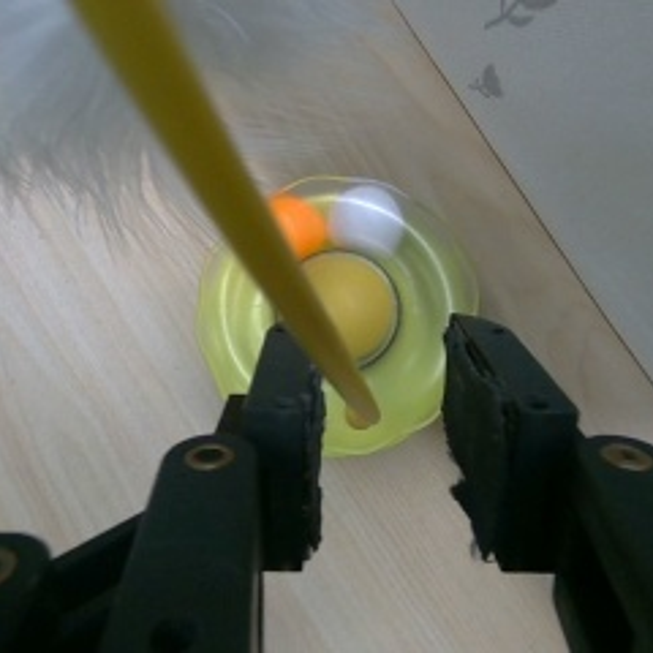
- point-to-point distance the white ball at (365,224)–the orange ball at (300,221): 0.020 m
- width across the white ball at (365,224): 0.022 m
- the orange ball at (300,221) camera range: 0.181 m
